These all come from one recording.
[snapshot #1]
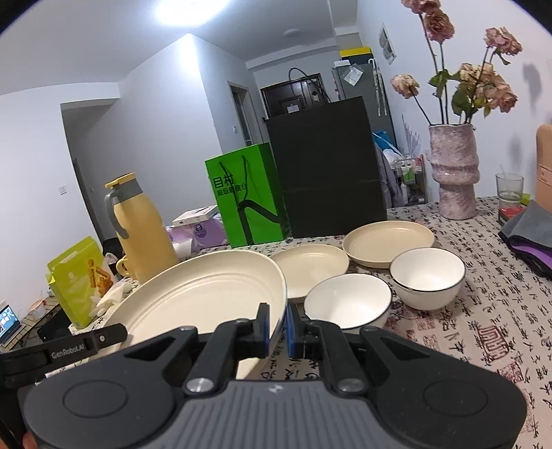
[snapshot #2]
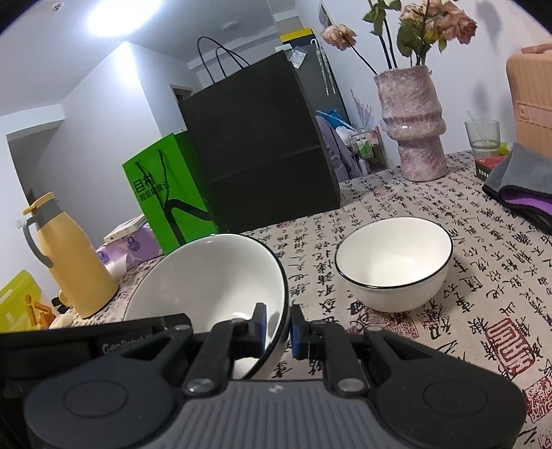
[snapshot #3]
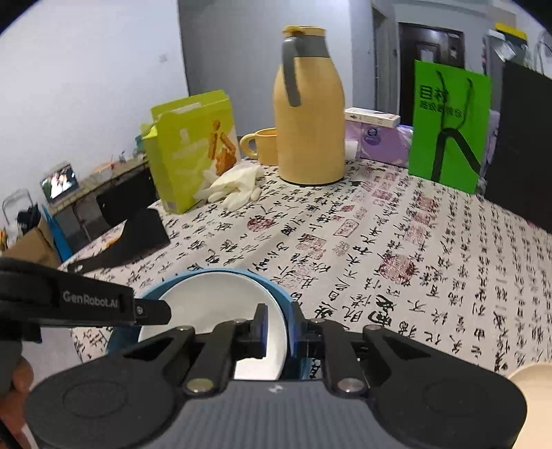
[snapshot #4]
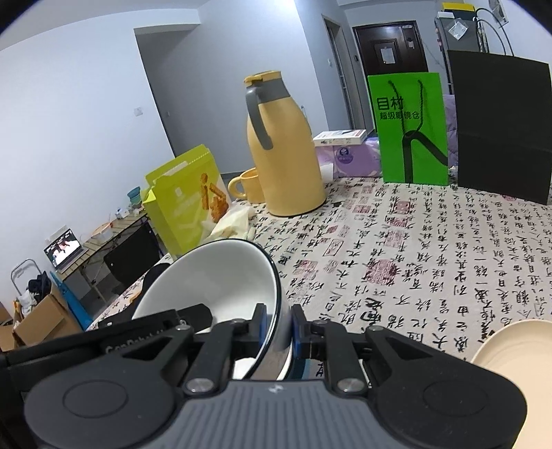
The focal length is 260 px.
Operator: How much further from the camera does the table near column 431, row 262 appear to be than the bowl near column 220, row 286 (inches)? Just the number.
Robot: 6.6
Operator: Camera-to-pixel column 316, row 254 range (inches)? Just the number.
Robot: 17.1
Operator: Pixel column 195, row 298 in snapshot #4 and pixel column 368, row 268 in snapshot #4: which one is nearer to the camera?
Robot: pixel column 195, row 298 in snapshot #4
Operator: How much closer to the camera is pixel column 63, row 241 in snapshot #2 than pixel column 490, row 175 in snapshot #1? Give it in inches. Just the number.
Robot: 13.3
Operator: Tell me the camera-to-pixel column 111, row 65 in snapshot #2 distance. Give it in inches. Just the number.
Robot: 79.2
